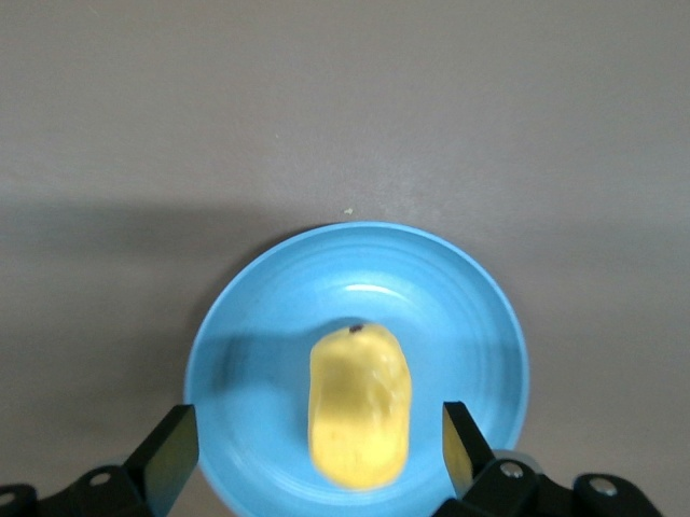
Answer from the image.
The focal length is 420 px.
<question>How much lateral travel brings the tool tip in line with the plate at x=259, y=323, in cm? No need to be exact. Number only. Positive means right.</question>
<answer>-4</answer>
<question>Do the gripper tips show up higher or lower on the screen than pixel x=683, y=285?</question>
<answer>lower</answer>
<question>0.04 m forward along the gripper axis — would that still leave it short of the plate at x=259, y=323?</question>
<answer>yes</answer>
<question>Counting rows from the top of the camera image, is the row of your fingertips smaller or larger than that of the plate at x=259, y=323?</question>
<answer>larger</answer>
